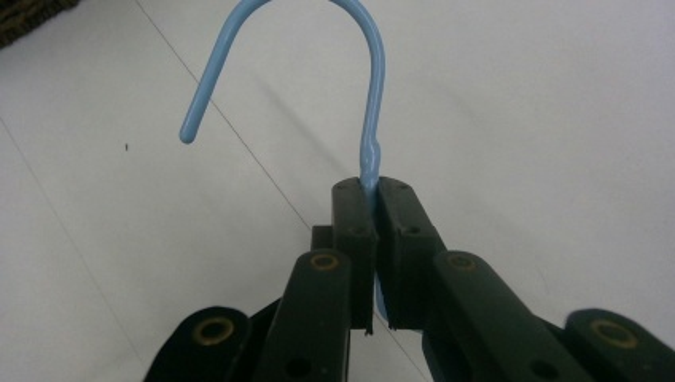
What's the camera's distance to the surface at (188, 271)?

15.7 cm

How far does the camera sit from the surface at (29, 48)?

18.6 cm

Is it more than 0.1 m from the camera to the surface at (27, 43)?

yes

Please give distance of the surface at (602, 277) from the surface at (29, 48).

30.9 cm

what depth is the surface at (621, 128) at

16.8 cm

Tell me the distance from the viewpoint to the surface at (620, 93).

17.3 cm

